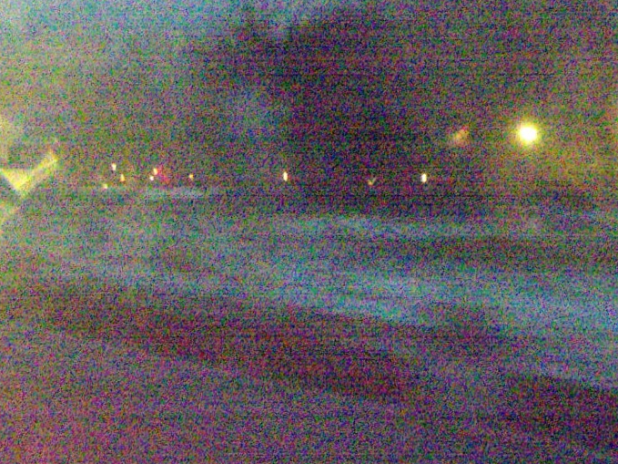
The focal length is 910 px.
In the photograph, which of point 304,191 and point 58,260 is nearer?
point 58,260

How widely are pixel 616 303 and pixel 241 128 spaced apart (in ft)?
133

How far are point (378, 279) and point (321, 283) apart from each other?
2.38ft

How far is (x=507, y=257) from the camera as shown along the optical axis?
1419cm

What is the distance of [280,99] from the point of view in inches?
1705

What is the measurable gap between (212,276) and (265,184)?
1624 inches

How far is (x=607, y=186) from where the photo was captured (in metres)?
31.5

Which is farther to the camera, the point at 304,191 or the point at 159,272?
the point at 304,191

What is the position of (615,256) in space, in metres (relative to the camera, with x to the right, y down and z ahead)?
(5.15, 0.39, 15.31)

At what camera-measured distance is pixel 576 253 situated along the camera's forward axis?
49.6 ft

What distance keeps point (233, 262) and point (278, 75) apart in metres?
26.8

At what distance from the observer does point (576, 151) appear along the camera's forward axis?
63923 mm

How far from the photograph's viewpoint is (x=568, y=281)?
37.1ft

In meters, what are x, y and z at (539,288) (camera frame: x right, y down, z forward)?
(2.69, 0.63, 10.68)

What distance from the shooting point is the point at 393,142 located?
36431 millimetres

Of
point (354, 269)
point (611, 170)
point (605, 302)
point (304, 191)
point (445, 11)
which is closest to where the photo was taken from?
point (605, 302)

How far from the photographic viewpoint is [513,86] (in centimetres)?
1466

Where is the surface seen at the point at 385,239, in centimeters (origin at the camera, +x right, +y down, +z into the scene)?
(154, 13, 1833)

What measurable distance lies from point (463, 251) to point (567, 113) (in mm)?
3993

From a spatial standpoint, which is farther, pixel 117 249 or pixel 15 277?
pixel 117 249

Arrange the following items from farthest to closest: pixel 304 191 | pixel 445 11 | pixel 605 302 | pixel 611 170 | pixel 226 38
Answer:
1. pixel 304 191
2. pixel 226 38
3. pixel 611 170
4. pixel 445 11
5. pixel 605 302

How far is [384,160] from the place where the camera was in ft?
140

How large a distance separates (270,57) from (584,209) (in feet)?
50.1
